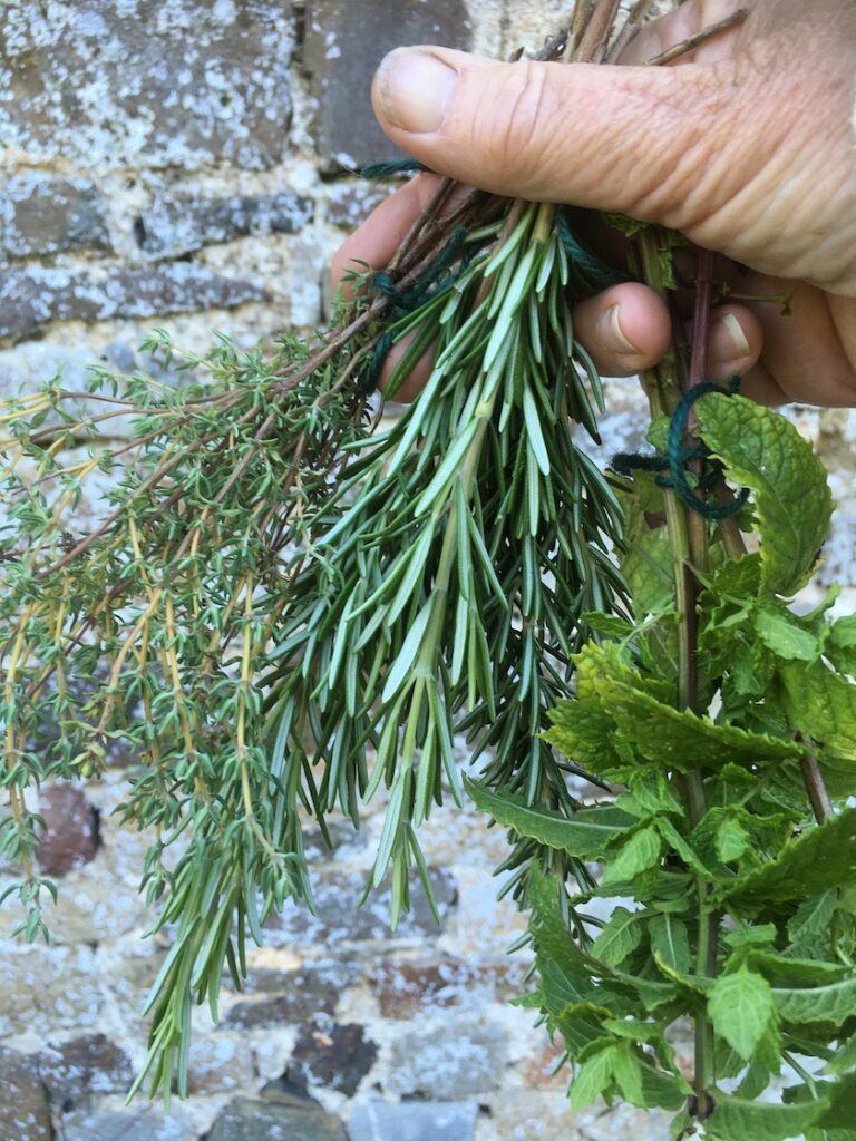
<question>What's the camera's distance to the flint stone at column 363, row 917? Tell me briefly.</question>
<answer>Roughly 0.714 m.</answer>
<question>Looking at this picture, how long is the flint stone at column 363, row 917? Tell me briefly.</question>
<answer>Best guess, 0.089 m.</answer>
<question>From this vantage point, how far off is the brown stone at column 84, row 1070? Tell me briefly.</question>
<answer>It's roughly 0.719 m from the lens.</answer>
